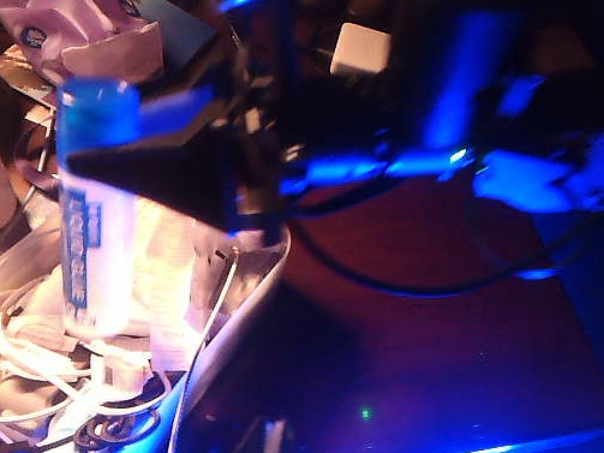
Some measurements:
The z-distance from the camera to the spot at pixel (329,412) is 43.0 centimeters.
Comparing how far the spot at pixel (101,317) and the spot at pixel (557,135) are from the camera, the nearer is the spot at pixel (557,135).
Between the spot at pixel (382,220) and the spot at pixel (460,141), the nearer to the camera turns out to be the spot at pixel (460,141).
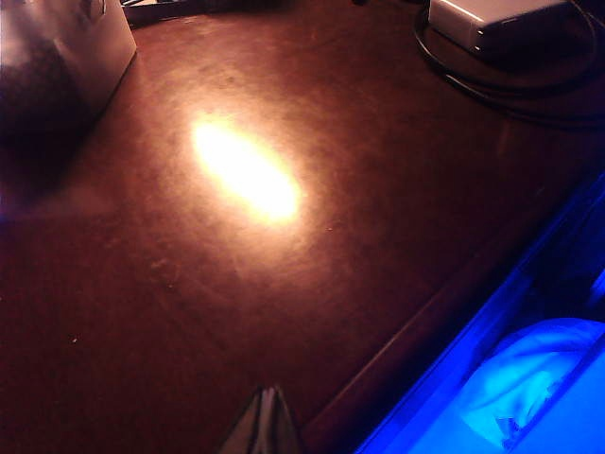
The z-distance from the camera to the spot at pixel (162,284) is 20.9 centimeters.
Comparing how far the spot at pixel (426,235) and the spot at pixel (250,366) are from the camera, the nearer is the spot at pixel (250,366).
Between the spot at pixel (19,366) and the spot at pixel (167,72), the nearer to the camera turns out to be the spot at pixel (19,366).
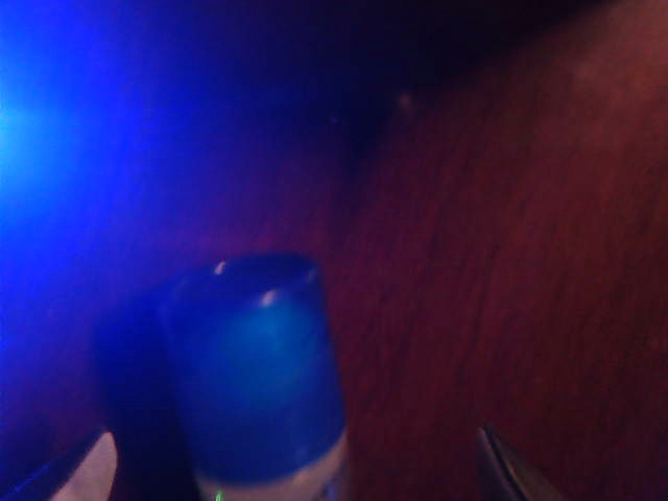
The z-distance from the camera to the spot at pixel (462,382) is 13.7 centimeters.
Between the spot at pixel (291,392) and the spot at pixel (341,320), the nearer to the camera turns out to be the spot at pixel (291,392).
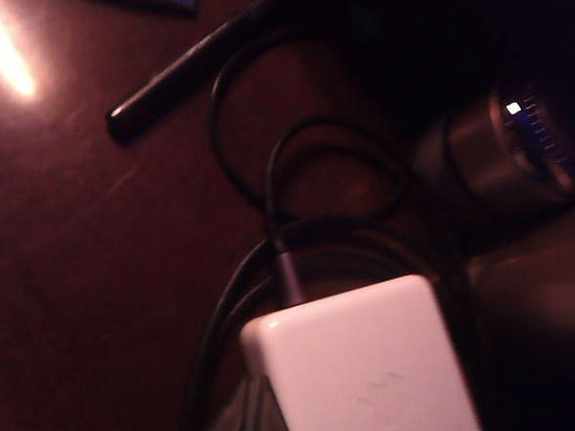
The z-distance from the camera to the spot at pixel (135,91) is 17.9 centimeters.
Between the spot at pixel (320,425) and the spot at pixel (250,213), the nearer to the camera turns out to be the spot at pixel (320,425).
